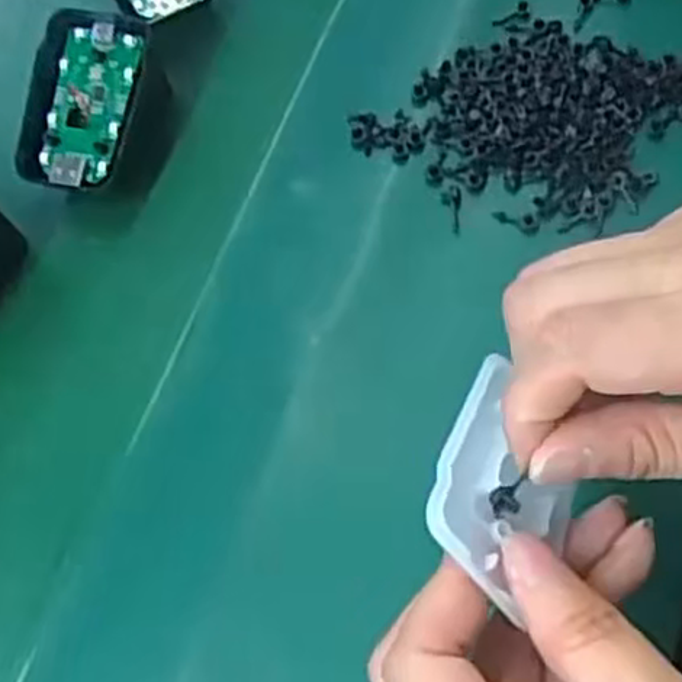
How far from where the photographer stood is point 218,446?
358mm

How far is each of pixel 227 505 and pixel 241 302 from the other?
0.241ft

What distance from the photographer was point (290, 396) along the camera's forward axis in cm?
35.8

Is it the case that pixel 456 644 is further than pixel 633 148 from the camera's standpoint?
No

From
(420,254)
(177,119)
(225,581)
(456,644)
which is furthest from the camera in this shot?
(177,119)

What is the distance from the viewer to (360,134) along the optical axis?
0.39 meters

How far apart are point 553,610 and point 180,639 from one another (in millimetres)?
153

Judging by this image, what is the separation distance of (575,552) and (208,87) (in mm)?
273

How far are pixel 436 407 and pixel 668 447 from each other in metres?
0.12

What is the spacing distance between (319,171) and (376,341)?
7.6cm

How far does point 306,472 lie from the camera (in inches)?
13.67

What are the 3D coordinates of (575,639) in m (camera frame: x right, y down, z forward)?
(0.051, 0.065, 0.217)

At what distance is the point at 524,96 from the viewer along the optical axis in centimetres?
38.3

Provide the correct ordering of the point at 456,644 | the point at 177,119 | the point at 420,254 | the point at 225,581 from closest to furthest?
the point at 456,644, the point at 225,581, the point at 420,254, the point at 177,119

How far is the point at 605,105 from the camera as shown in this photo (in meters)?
0.38

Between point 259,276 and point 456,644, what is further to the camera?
point 259,276

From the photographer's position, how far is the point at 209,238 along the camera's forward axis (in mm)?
434

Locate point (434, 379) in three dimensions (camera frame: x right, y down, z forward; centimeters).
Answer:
(3.3, 1.3, 35.2)

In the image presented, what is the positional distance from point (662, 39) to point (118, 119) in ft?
0.71

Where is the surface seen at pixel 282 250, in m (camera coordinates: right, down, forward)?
(-0.021, -0.034, 0.377)

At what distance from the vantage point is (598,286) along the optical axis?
0.23 metres

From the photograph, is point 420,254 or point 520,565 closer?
point 520,565

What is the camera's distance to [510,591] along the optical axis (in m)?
0.23
